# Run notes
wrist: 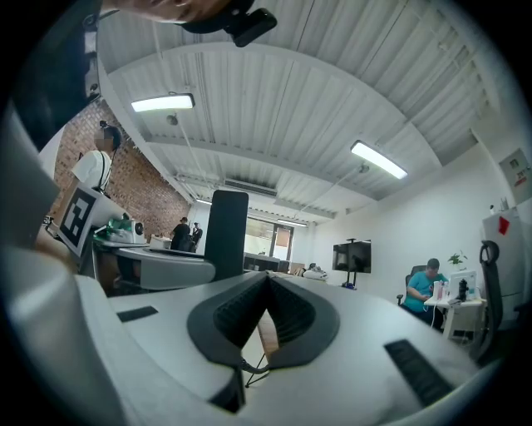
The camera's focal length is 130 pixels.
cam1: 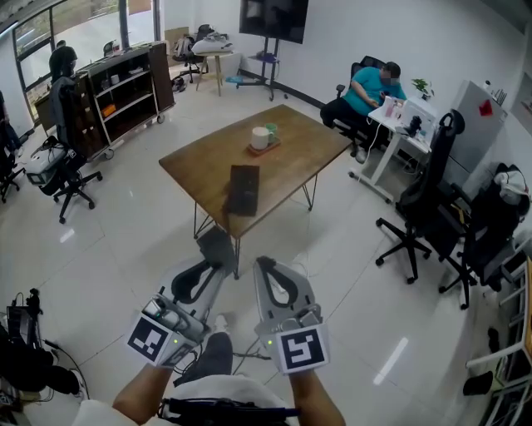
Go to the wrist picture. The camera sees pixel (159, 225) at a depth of 3.4 m.
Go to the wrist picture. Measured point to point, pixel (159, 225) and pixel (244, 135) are 3.8 m apart.
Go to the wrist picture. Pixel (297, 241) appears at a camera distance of 5.1 m.
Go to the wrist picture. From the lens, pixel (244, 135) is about 2.1 m away.
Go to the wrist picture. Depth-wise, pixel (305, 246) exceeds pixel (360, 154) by 3.6 m.
